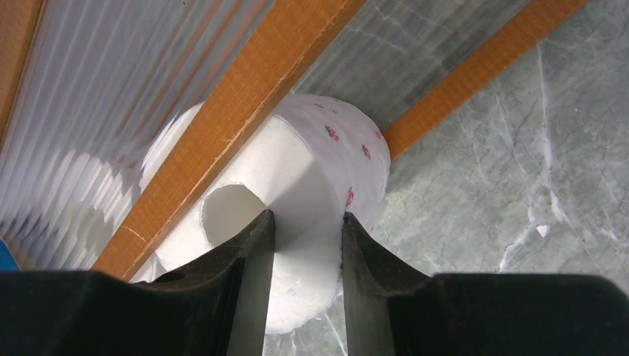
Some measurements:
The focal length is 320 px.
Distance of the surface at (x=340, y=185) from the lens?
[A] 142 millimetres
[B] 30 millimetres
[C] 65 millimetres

[A] 142 millimetres

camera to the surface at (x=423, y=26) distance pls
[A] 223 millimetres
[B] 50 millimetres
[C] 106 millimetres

[A] 223 millimetres

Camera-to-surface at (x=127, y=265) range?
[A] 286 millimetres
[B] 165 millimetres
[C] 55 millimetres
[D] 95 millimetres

[B] 165 millimetres

